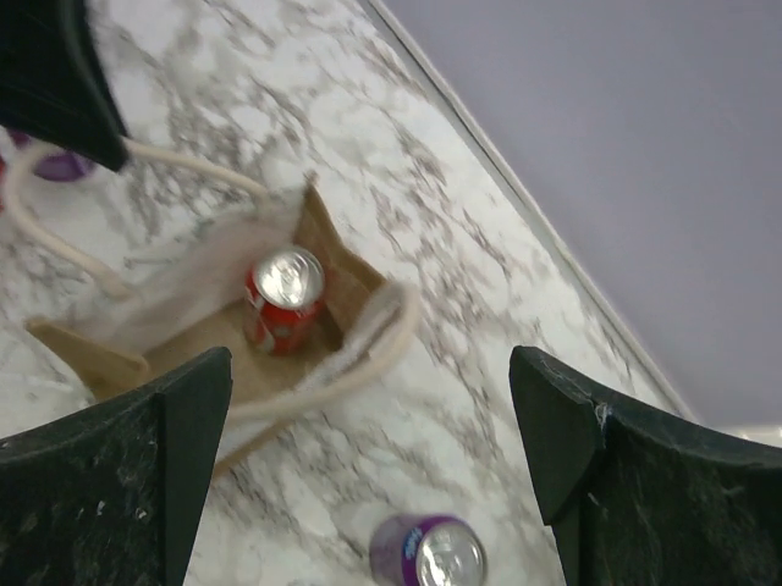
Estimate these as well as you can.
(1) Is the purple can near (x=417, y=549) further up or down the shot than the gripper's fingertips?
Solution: down
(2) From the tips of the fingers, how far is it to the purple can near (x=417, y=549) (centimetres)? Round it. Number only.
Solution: 24
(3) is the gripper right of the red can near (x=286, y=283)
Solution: yep
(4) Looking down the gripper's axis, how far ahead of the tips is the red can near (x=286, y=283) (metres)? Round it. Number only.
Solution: 0.17
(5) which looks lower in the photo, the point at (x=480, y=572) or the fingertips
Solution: the point at (x=480, y=572)
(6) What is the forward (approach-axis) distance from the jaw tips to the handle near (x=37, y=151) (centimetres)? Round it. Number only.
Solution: 18
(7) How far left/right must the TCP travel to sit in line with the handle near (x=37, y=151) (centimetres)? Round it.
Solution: 22 to the left
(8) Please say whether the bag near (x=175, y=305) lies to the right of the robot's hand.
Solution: nope
